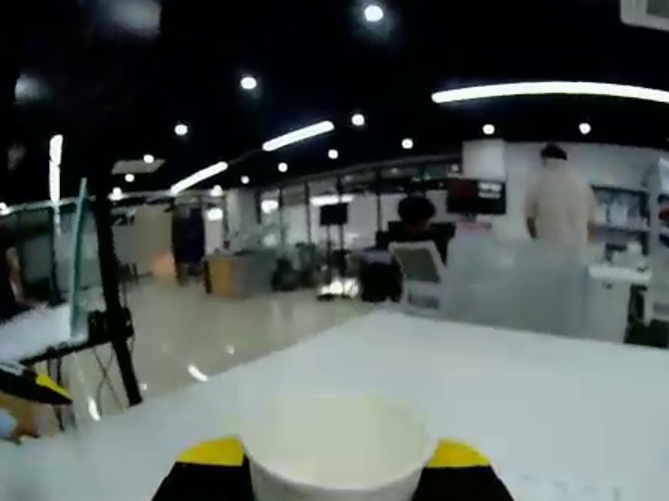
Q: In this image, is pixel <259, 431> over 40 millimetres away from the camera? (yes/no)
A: Yes
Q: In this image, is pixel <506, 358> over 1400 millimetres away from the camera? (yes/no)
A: No
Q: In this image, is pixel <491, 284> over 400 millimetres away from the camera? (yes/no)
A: Yes
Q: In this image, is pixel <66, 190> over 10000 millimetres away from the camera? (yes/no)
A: No
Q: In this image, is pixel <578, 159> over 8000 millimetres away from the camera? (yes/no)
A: No
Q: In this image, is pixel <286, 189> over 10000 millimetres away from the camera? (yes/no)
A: No
